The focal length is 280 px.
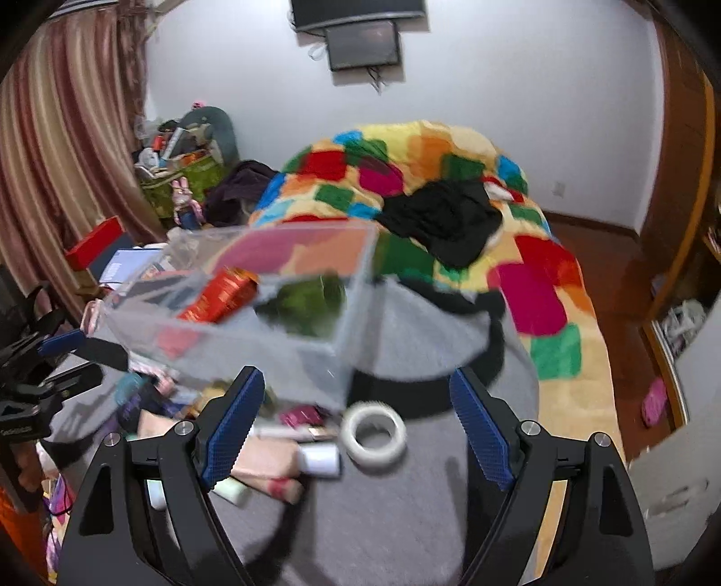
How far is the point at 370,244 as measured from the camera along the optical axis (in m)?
0.231

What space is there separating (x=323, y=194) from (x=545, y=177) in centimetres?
158.9

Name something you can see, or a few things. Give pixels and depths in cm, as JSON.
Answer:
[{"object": "white tape roll", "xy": [373, 433], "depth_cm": 17.5}, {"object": "patchwork blanket", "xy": [536, 293], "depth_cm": 41.8}]

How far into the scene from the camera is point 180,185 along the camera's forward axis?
1016 mm

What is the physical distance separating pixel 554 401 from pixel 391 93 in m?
1.651

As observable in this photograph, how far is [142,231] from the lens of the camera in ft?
4.811

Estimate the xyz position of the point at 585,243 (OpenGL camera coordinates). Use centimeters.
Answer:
(152.5, 37.1, -133.8)

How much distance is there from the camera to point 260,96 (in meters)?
1.365

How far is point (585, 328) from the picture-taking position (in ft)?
1.108

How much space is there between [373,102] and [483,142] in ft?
3.039

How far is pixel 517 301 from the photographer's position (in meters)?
0.414

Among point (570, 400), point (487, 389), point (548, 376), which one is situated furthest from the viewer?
point (548, 376)

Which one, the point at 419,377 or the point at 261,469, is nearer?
the point at 261,469

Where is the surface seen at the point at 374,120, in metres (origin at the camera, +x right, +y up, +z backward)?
(0.119, 1.071, -1.416)

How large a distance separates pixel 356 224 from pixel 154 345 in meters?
0.227

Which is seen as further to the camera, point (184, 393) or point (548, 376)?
point (548, 376)

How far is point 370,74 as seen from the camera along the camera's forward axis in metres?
1.203

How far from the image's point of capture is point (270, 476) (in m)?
0.134
